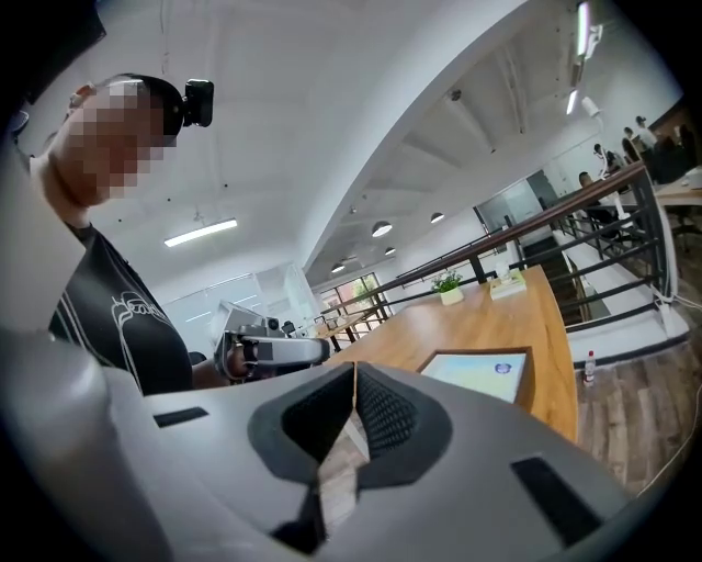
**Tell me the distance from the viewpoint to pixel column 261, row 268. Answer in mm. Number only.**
3716

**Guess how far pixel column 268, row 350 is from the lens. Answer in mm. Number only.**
169

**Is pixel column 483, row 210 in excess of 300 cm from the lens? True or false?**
True.

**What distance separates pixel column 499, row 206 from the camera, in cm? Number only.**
506

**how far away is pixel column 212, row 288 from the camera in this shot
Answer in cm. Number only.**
309

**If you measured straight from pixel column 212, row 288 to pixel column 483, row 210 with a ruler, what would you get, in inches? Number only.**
380

